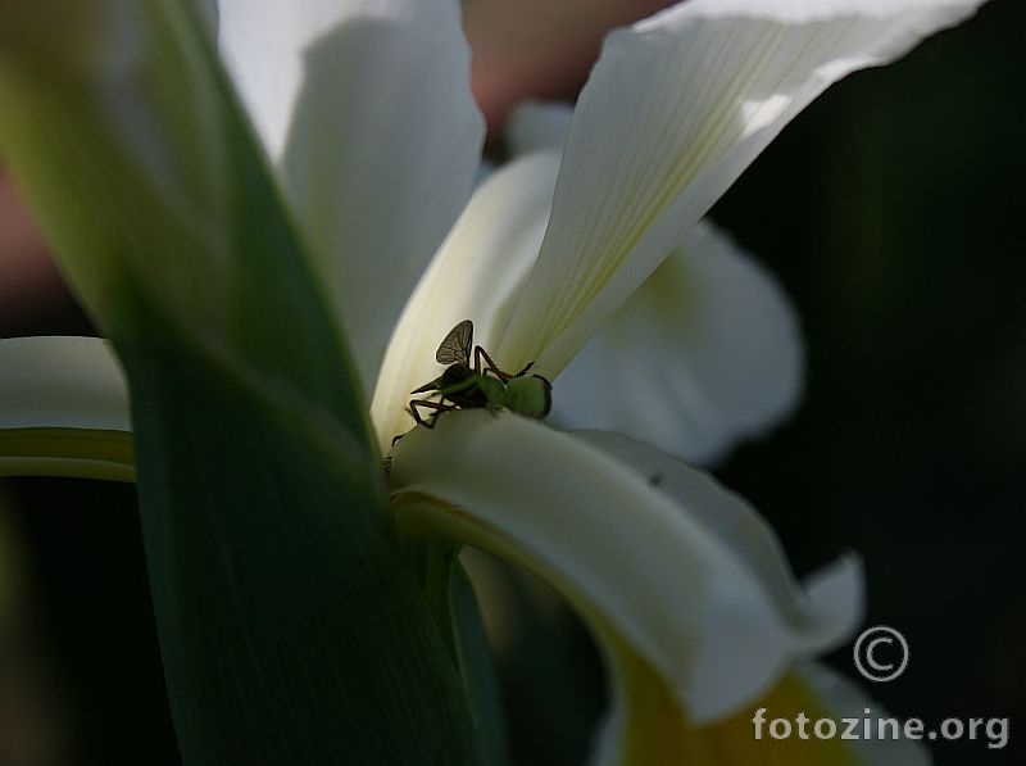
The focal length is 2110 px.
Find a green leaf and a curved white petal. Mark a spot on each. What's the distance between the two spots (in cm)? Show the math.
Green leaf: pixel (280, 581), depth ~ 17.5 cm
Curved white petal: pixel (614, 553), depth ~ 16.2 cm
Offset in the image plane ~ 2.7 cm
Depth offset = 17.5 - 16.2 = 1.3 cm
Distance = sqrt(offset in the image plane**2 + depth offset**2) = sqrt(2.7**2 + 1.3**2) = 3.0 cm
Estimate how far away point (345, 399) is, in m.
0.176
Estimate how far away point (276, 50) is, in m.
0.203
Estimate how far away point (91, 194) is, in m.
0.162
